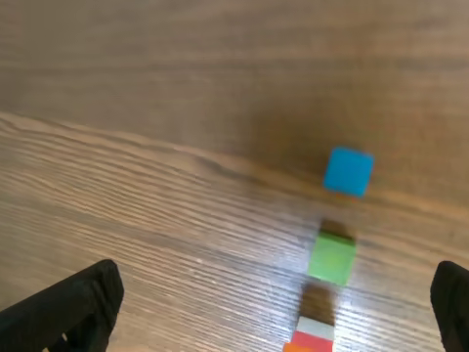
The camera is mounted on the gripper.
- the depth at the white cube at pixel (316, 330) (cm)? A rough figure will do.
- 21 cm
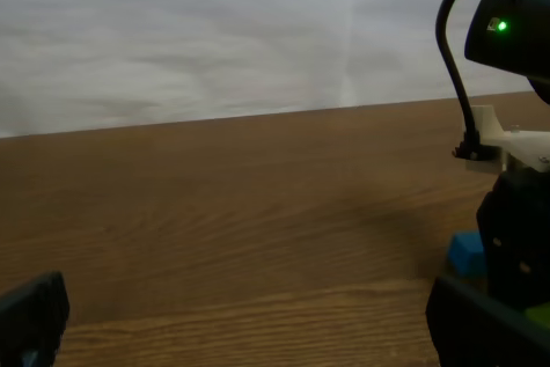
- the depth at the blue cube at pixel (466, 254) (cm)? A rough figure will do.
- 32 cm
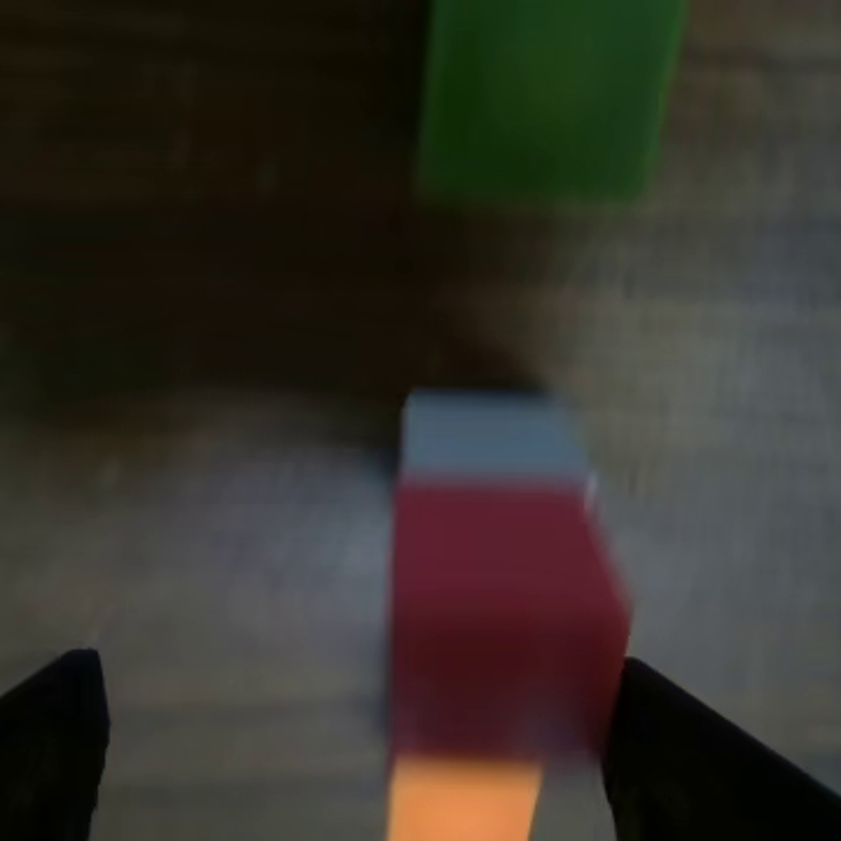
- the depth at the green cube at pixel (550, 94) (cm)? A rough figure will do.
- 8 cm
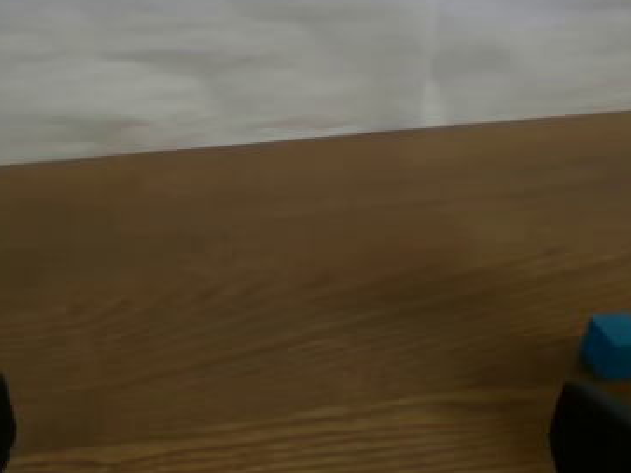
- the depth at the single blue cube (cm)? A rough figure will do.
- 31 cm
